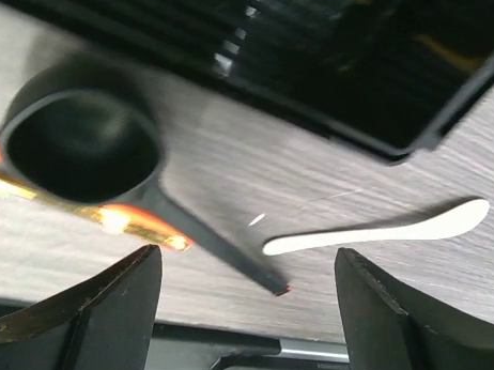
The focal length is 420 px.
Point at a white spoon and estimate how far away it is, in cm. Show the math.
Pixel: (462, 218)
Endpoints: (271, 255), (487, 213)
Size in pixels = sqrt((487 - 271)^2 + (255 - 213)^2) = 220 px
Actual size ≈ 12.7 cm
Distance from the camera = focal length * actual size / size in pixels = 420 * 12.7 / 220 = 24.2 cm
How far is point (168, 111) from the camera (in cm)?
15.3
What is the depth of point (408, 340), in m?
0.08
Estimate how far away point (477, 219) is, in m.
0.24
